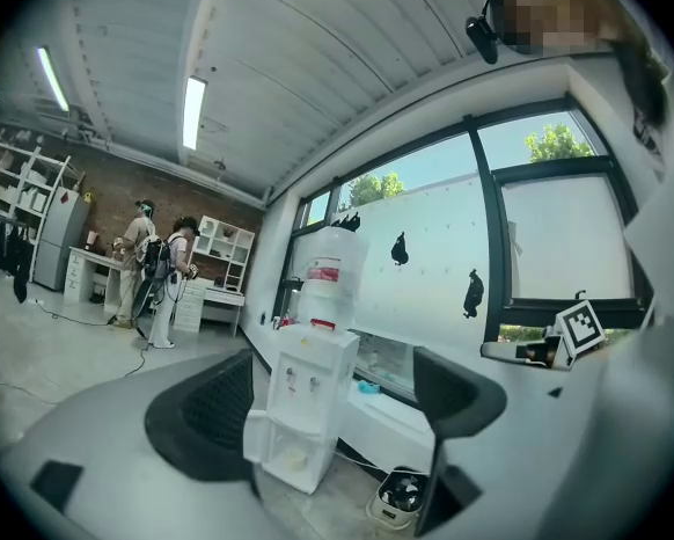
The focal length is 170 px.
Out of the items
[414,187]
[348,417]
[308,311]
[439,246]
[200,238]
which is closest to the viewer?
[308,311]

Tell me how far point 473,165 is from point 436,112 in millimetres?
578

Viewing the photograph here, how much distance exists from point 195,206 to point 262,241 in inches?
62.11

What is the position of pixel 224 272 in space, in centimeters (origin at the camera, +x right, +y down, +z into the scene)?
(-223.2, 7.4, 311.0)

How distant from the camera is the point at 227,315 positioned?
3.164m

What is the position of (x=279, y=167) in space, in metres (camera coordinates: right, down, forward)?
(-1.005, -1.785, 2.682)

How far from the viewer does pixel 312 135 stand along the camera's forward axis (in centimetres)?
192.7

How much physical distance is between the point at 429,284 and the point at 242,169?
3.595 m

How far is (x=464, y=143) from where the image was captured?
3.504ft

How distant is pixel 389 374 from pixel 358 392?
0.980ft

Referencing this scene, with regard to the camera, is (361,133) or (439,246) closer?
(439,246)

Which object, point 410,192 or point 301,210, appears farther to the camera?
point 301,210

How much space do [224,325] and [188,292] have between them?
1162 millimetres

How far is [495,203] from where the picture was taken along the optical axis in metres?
0.812

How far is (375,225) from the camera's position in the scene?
5.342ft

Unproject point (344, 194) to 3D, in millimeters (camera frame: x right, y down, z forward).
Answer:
(101, -1017, 2209)

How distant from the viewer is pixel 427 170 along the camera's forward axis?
131.2 centimetres

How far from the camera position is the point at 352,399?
0.994m

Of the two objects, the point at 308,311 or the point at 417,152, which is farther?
the point at 417,152

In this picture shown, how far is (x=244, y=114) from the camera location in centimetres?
159.6

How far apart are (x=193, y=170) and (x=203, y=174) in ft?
0.632

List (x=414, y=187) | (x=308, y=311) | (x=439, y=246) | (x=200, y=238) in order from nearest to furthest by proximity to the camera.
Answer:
(x=308, y=311) → (x=439, y=246) → (x=414, y=187) → (x=200, y=238)

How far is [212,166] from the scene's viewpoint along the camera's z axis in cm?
270.5
